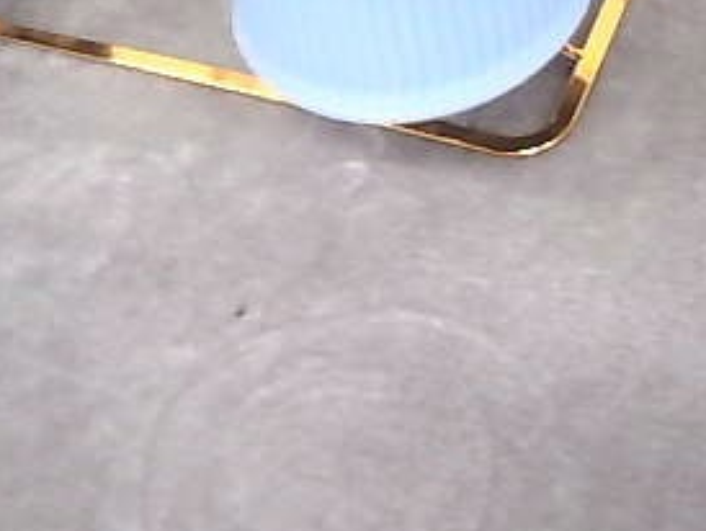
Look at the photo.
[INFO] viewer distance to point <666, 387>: 24.6 centimeters
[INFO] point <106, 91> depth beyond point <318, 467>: 8.1 centimeters
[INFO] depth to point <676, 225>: 26.8 centimeters
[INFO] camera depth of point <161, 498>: 25.7 centimeters
